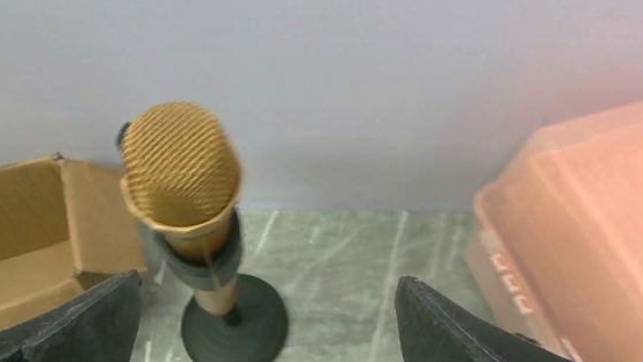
Q1. How far must the arm move sideways so the gripper is aligned with the gold microphone at pixel x=182, y=182?
[a] 3.2 cm right [b] 3.2 cm left
A1. b

Q2. How far forward until the jaws are level with the gold microphone at pixel x=182, y=182?
[a] 8.9 cm [b] 2.7 cm [c] 4.9 cm
A2. c

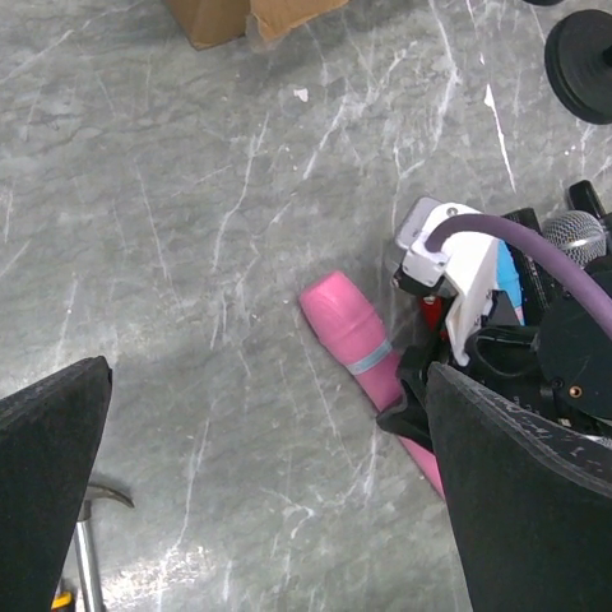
Q3. How far must the arm move sideways so the gripper is aligned with the torn cardboard box at pixel x=221, y=24?
[a] 4.6 cm left [b] 4.6 cm right
A3. a

Q4. How far forward until the jaws are level with the torn cardboard box at pixel x=221, y=24?
[a] 20.5 cm [b] 51.6 cm [c] 81.8 cm [d] 32.5 cm
A4. d

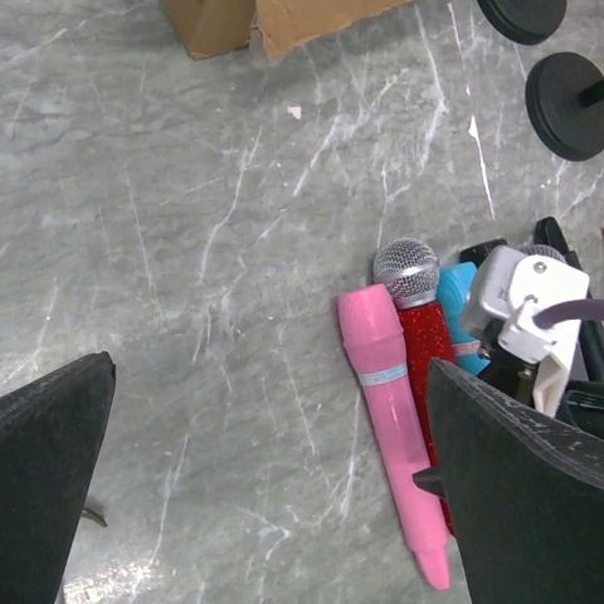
Q5. How far must the arm move sideways so the gripper is aligned with the cardboard box at pixel x=215, y=24?
[a] 4.7 cm left [b] 4.7 cm right
A5. a

Q6. How far forward until the jaws are level with the cardboard box at pixel x=215, y=24?
[a] 50.1 cm [b] 29.7 cm
A6. b

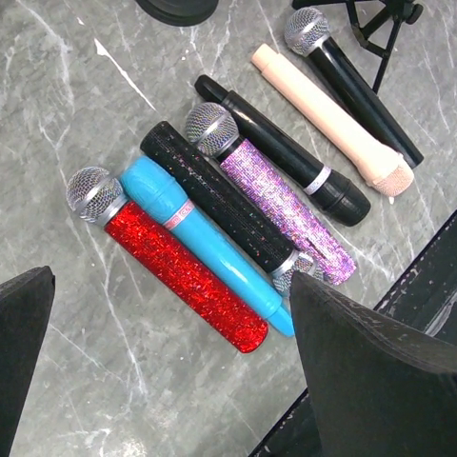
Q7. How far must the arm move sideways so the gripper is aligned with the black glitter microphone at pixel x=167, y=148 in cm?
A7. 1.6 cm left

Q8. How far forward until the jaws are level with the red glitter microphone at pixel x=100, y=204?
[a] 16.8 cm [b] 7.7 cm [c] 1.6 cm [d] 3.5 cm
A8. a

